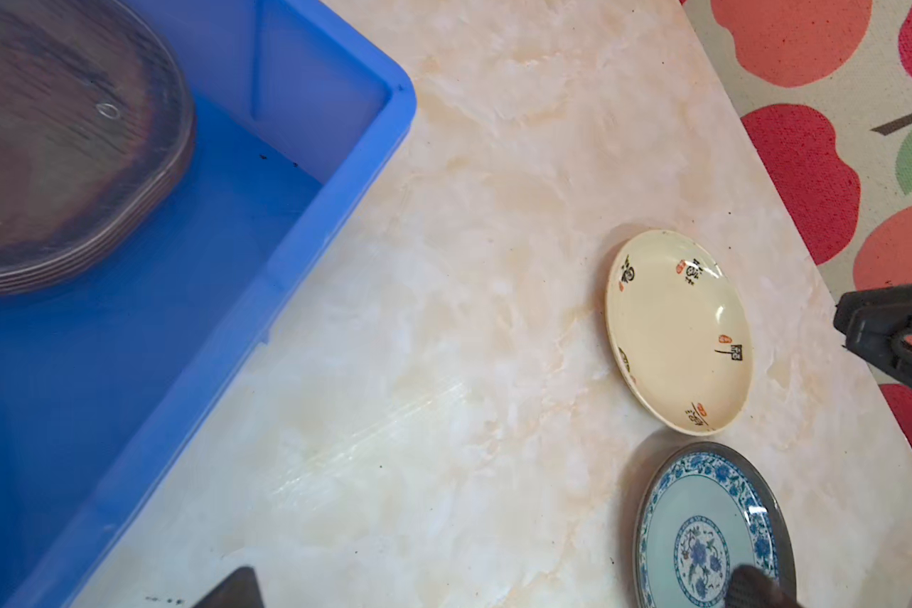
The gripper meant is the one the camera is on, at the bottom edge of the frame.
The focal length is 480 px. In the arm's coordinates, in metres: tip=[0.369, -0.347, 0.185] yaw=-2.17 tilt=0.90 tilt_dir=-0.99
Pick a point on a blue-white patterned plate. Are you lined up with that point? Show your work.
Blue-white patterned plate: at (712, 524)
Where the gripper would land if lowered vertically: (344, 536)
Error right in the picture ≈ 0.258 m
Error up in the picture ≈ -0.002 m
Picture right, in the arm's axes = (cos(yaw), sin(yaw)) = (cos(-2.17), sin(-2.17)) = (-0.564, -0.826)
Picture up, in the arm's axes = (-sin(yaw), cos(yaw)) = (0.826, -0.564)
Move = error right * picture right + error up * picture up = 0.258 * (-0.564, -0.826) + (-0.002) * (0.826, -0.564) = (-0.147, -0.212) m
Target = tip + move = (0.369, -0.347) + (-0.147, -0.212) = (0.222, -0.559) m
Length of the move = sqrt((-0.147)^2 + (-0.212)^2) = 0.258 m
Lined up (within 0.02 m)? 0.258 >= 0.02, so no
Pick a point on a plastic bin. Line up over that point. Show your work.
Plastic bin: at (39, 400)
Where the gripper would land if lowered vertically: (344, 536)
Error right in the picture ≈ -0.129 m
Error up in the picture ≈ 0.054 m
Picture right, in the arm's axes = (cos(yaw), sin(yaw)) = (cos(-2.17), sin(-2.17)) = (-0.564, -0.826)
Picture up, in the arm's axes = (-sin(yaw), cos(yaw)) = (0.826, -0.564)
Move = error right * picture right + error up * picture up = -0.129 * (-0.564, -0.826) + 0.054 * (0.826, -0.564) = (0.117, 0.076) m
Target = tip + move = (0.369, -0.347) + (0.117, 0.076) = (0.486, -0.271) m
Length of the move = sqrt(0.117^2 + 0.076^2) = 0.140 m
Lined up to begin with (within 0.02 m)? 0.140 >= 0.02, so no
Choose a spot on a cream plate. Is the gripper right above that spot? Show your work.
Cream plate: at (674, 308)
Where the gripper would land if lowered vertically: (344, 536)
Error right in the picture ≈ 0.246 m
Error up in the picture ≈ 0.151 m
Picture right, in the arm's axes = (cos(yaw), sin(yaw)) = (cos(-2.17), sin(-2.17)) = (-0.564, -0.826)
Picture up, in the arm's axes = (-sin(yaw), cos(yaw)) = (0.826, -0.564)
Move = error right * picture right + error up * picture up = 0.246 * (-0.564, -0.826) + 0.151 * (0.826, -0.564) = (-0.014, -0.288) m
Target = tip + move = (0.369, -0.347) + (-0.014, -0.288) = (0.355, -0.635) m
Length of the move = sqrt((-0.014)^2 + (-0.288)^2) = 0.288 m
Lined up (within 0.02 m)? 0.288 >= 0.02, so no
